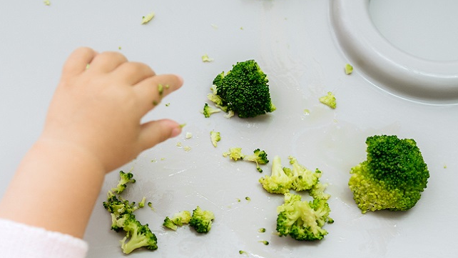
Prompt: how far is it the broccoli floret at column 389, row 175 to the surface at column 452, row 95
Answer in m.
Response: 0.083m

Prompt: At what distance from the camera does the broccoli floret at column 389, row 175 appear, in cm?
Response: 41.5cm

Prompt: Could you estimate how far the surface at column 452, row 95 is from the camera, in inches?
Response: 18.2in

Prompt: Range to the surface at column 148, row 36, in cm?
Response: 47.5cm

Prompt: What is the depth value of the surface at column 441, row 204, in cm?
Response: 43.9cm

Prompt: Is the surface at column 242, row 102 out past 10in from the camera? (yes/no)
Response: yes

